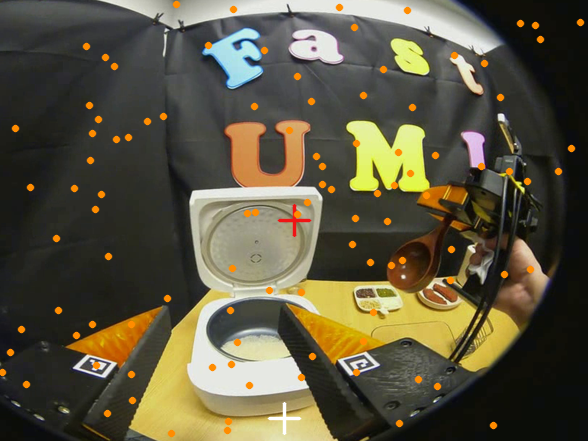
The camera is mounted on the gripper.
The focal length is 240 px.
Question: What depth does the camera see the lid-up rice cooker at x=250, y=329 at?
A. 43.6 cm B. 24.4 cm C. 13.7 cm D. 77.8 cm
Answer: A

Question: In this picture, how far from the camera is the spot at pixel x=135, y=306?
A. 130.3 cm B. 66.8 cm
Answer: B

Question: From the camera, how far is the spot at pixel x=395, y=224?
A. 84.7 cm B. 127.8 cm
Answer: A

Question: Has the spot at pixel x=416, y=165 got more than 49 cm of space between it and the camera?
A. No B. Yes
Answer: B

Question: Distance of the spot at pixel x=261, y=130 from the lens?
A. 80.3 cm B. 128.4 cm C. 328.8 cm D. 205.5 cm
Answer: A

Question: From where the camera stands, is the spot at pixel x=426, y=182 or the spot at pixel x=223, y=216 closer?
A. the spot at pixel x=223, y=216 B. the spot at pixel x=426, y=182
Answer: A

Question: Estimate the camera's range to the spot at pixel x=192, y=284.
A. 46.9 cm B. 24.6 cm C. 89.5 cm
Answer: C

